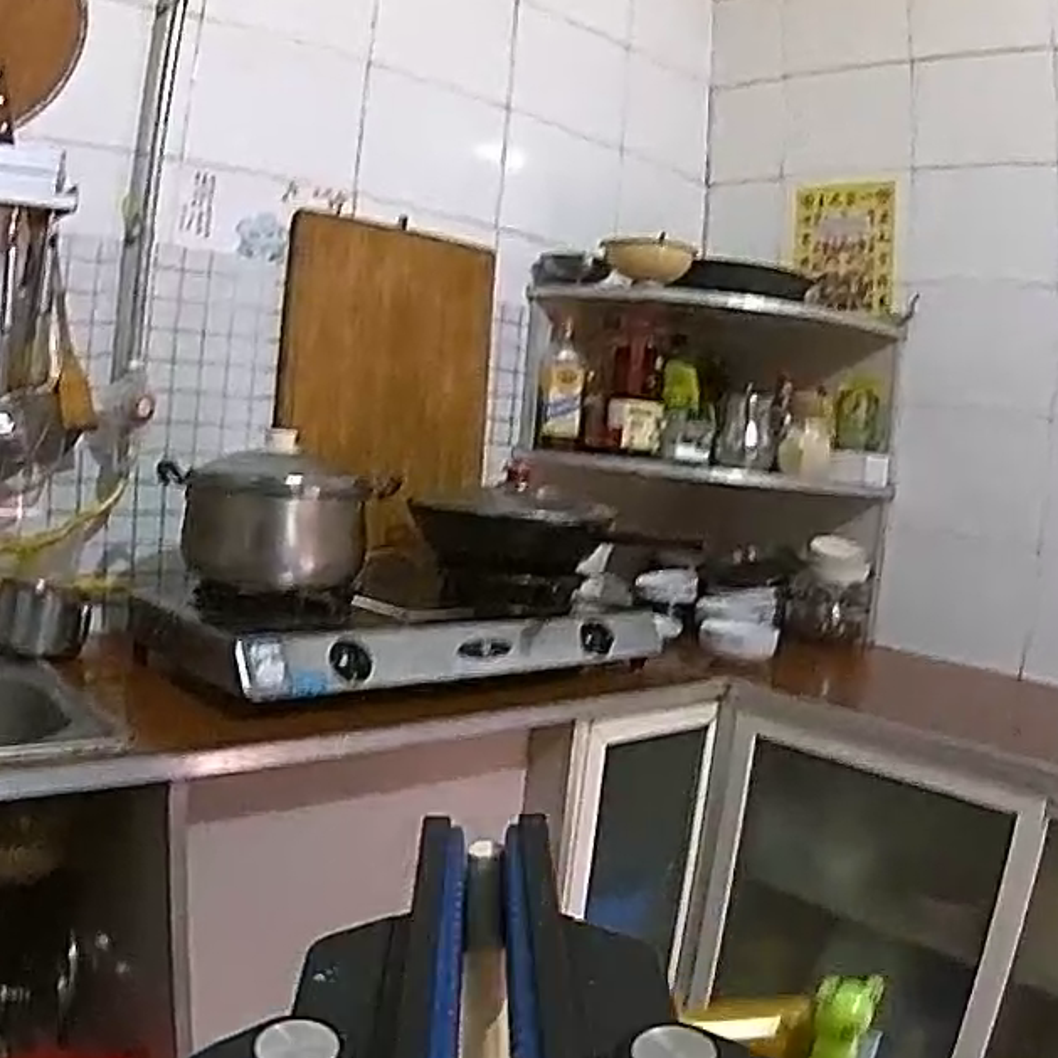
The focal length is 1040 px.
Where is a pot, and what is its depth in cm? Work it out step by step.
Location: (485, 529)
Edge pixels: (418, 525), (610, 534)
Size in the image = sqrt((610 - 418)**2 + (534 - 525)**2) = 192 px
Physical size ~ 28.7 cm
Depth = focal length * physical size / size in the image = 1040 * 28.7 / 192 = 155.5 cm
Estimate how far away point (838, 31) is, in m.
1.983
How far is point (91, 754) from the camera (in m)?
0.977
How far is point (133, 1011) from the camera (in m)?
1.167
